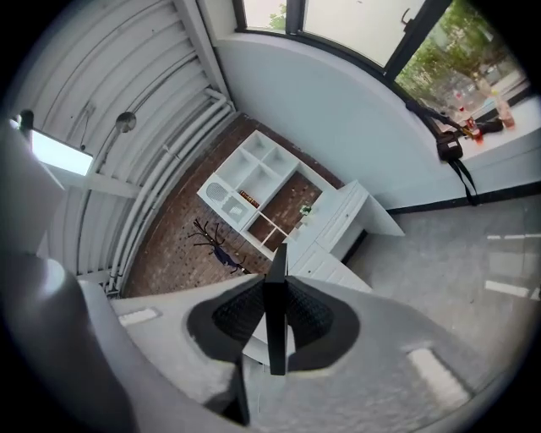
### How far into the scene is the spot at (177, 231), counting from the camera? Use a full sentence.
The spot at (177, 231) lies at roughly 1.683 metres from the camera.

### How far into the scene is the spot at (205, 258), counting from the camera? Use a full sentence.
The spot at (205, 258) lies at roughly 1.649 metres from the camera.

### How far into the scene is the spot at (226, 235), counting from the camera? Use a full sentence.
The spot at (226, 235) lies at roughly 1.640 metres from the camera.

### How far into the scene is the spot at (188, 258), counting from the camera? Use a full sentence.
The spot at (188, 258) lies at roughly 1.655 metres from the camera.

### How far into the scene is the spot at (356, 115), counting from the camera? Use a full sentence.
The spot at (356, 115) lies at roughly 0.768 metres from the camera.

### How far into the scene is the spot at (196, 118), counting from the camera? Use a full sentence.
The spot at (196, 118) lies at roughly 1.429 metres from the camera.

